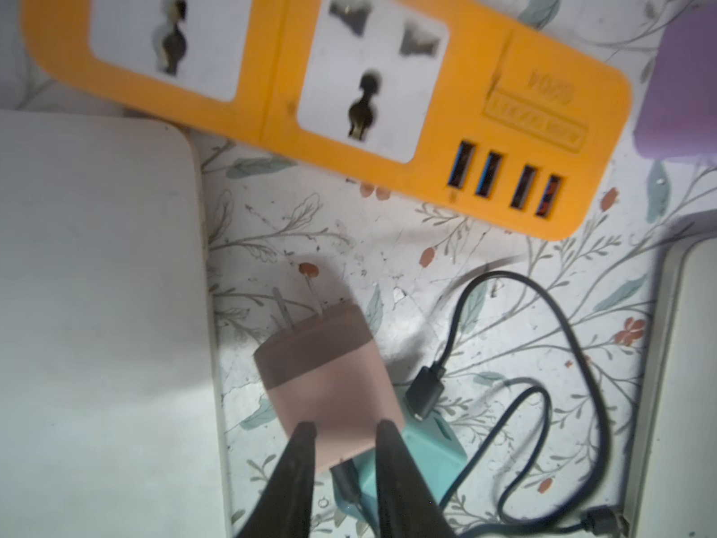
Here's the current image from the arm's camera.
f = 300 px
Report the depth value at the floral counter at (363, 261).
Approximately 0.119 meters.

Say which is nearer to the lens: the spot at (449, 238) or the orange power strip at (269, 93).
The orange power strip at (269, 93).

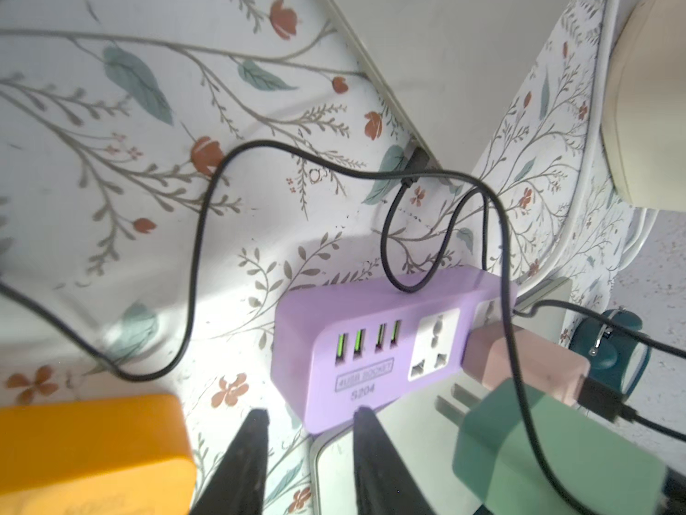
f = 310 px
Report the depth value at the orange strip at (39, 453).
Approximately 0.080 meters.

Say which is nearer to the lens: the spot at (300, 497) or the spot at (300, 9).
The spot at (300, 497).

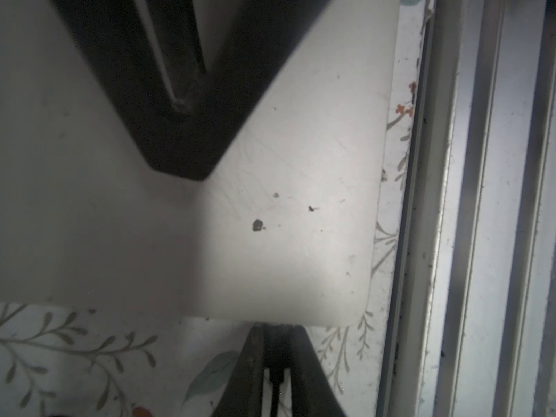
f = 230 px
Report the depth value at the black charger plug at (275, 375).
Approximately 0.067 meters.

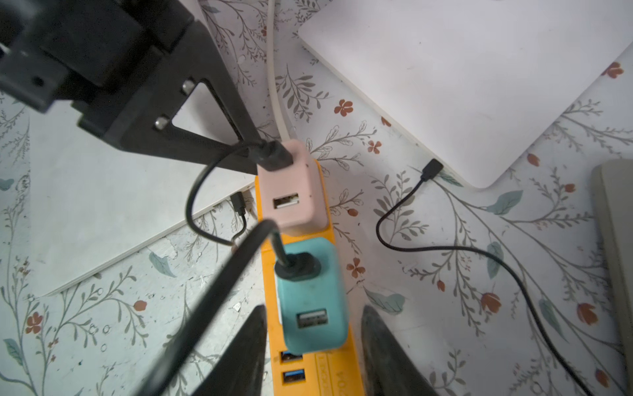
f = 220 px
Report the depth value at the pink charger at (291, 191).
Approximately 0.103 meters.

